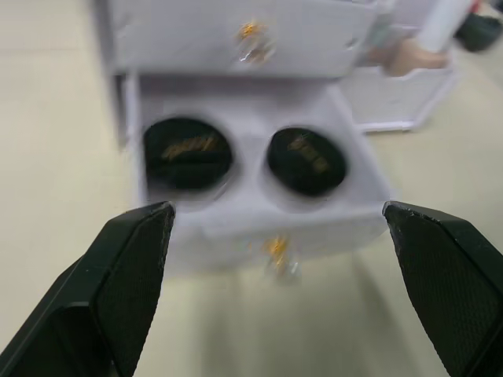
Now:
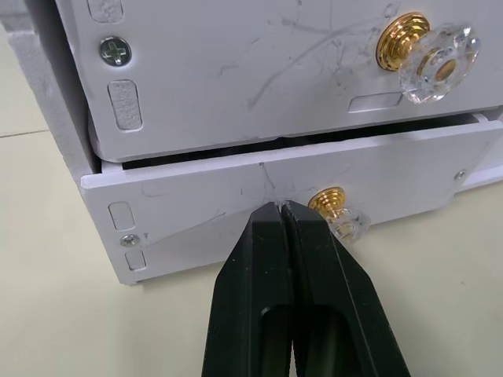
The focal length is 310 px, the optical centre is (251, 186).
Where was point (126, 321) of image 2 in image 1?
[119, 152]
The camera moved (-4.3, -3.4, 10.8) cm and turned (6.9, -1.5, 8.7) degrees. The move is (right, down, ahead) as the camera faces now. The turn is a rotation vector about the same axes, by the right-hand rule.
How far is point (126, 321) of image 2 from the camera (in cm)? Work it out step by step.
Match in image 1: (119, 152)
Lens distortion: small
Without the rotation = (119, 152) rotated by (-6.9, 1.5, -8.7) degrees = (128, 209)
Shift in y = 209 - 321 = -112 px
Pixels from centre = 209 - 186 = 23 px
Depth = (focal length · move down - pixels from centre · move ahead) / shift = (310 · (-3.4) - 23 · 10.8) / (-112) = (-1054 - 248.4) / (-112) = -1302.4 / (-112) = 11.6 cm
